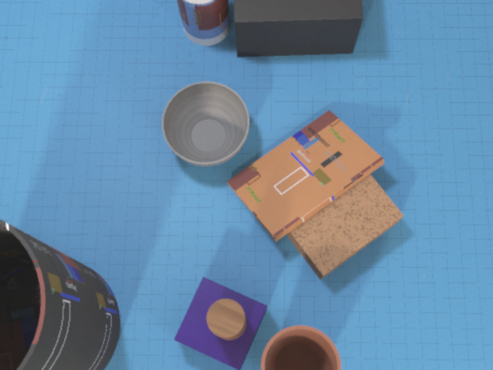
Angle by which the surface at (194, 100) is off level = 58°
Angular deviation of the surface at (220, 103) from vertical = 38°
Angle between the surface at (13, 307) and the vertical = 90°
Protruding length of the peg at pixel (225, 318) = 65 millimetres
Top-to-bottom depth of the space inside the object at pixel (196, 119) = 39 millimetres
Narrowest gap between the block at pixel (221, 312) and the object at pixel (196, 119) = 107 millimetres
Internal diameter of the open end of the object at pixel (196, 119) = 82 millimetres
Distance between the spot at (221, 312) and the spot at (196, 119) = 227 millimetres
